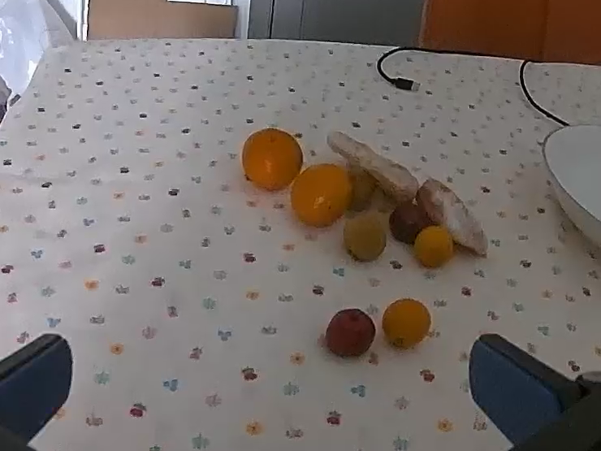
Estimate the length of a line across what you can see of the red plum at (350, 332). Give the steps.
Physical span ≈ 2.7 cm
Opposite edges: (338, 358), (362, 310)
Apparent span = √((362 - 338)² + (358 - 310)²) = 54 px
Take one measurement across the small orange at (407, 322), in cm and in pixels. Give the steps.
Physical span ≈ 2.6 cm
Opposite edges: (383, 331), (430, 315)
Apparent span = √((430 - 383)² + (331 - 315)²) = 50 px
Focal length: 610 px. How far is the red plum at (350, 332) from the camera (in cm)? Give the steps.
Distance from the camera = focal length × physical span / apparent span = 610 × 2.7 / 54 = 30.5 cm
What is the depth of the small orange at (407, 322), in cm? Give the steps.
Distance from the camera = focal length × physical span / apparent span = 610 × 2.6 / 50 = 31.7 cm
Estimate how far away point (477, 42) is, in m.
0.850
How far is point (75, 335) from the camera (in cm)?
29.4
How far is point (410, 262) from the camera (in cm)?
37.1
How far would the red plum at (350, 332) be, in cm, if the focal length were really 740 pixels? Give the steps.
Distance from the camera = focal length × physical span / apparent span = 740 × 2.7 / 54 = 37.0 cm
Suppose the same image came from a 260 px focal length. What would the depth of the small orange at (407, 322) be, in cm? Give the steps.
Distance from the camera = focal length × physical span / apparent span = 260 × 2.6 / 50 = 13.5 cm
